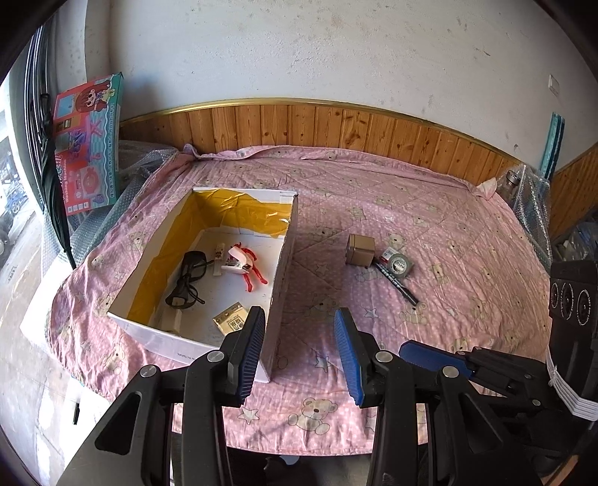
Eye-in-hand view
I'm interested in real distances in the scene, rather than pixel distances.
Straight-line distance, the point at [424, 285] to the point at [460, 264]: 15.1 cm.
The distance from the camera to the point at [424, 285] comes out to 42.8 cm.
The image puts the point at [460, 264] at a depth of 47.0 cm.
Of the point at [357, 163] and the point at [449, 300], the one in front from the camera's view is the point at [449, 300].
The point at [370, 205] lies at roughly 59.2 cm from the camera.
